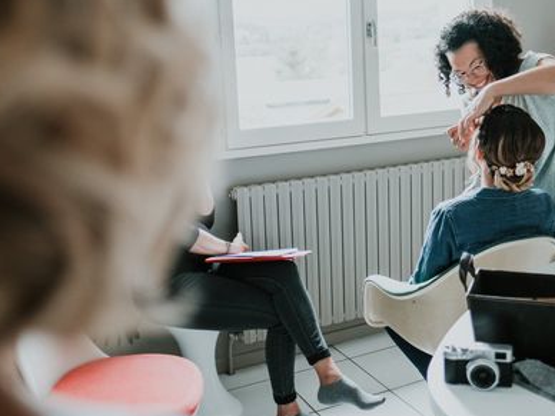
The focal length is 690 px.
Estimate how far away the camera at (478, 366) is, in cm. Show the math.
Edges: (443, 365), (513, 367)
Real size ~ 13.4 cm
Size in the image = sqrt((513 - 443)**2 + (367 - 365)**2) = 70 px
Depth = focal length * real size / size in the image = 690 * 13.4 / 70 = 132.1 cm
